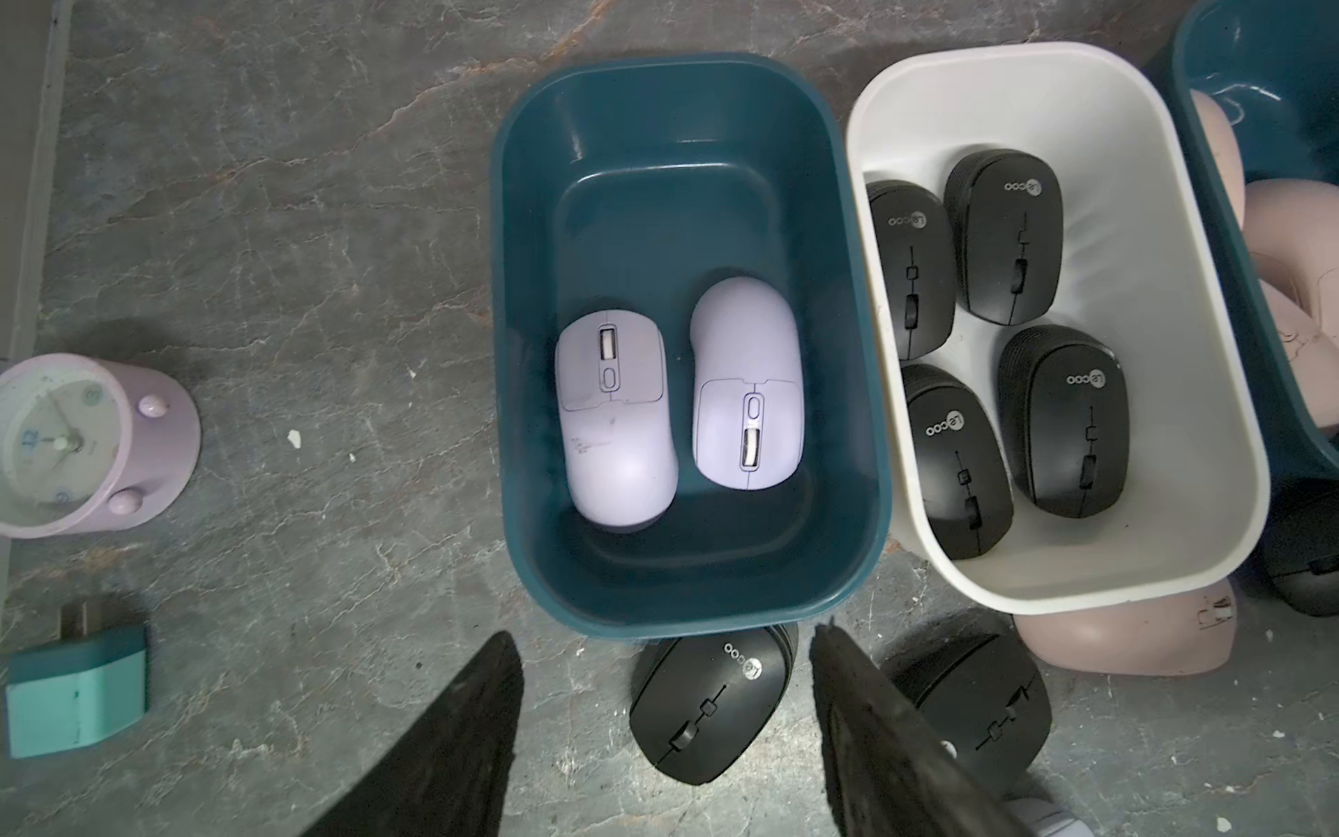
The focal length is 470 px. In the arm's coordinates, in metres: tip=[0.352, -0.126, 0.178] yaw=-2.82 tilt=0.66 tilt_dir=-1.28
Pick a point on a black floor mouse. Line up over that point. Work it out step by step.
Black floor mouse: at (706, 702)
Going straight down, the gripper lands at: (660, 562)
Error right in the image ≈ 0.021 m
Error up in the image ≈ -0.058 m
Image right, in the arm's axes = (cos(yaw), sin(yaw)) = (cos(-2.82), sin(-2.82)) = (-0.949, -0.316)
Image up, in the arm's axes = (-sin(yaw), cos(yaw)) = (0.316, -0.949)
Move = error right * image right + error up * image up = 0.021 * (-0.949, -0.316) + (-0.058) * (0.316, -0.949) = (-0.038, 0.048) m
New position = tip + move = (0.352, -0.126) + (-0.038, 0.048) = (0.314, -0.078) m
Distance to move = sqrt((-0.038)^2 + 0.048^2) = 0.061 m
Lined up to begin with (within 0.02 m)? 0.061 >= 0.02, so no
